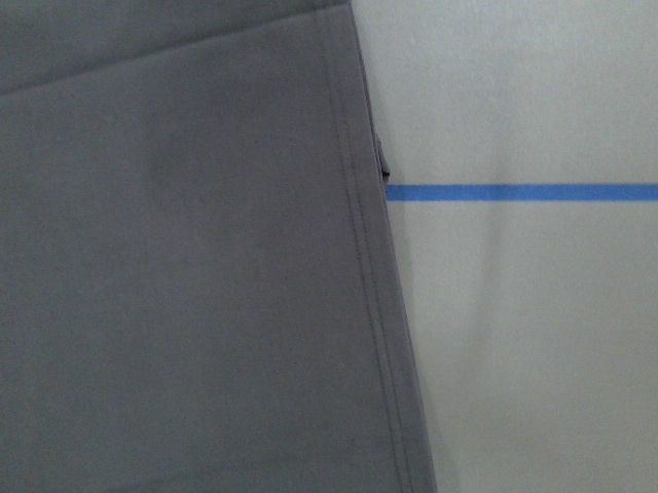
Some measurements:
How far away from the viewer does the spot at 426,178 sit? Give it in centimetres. 27.9 centimetres
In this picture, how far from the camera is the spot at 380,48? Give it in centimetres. 27.9 centimetres
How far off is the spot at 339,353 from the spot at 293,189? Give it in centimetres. 10.2 centimetres
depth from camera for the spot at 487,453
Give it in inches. 11.1 inches
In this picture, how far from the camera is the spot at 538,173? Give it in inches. 10.6 inches
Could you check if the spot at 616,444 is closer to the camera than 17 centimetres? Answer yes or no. No
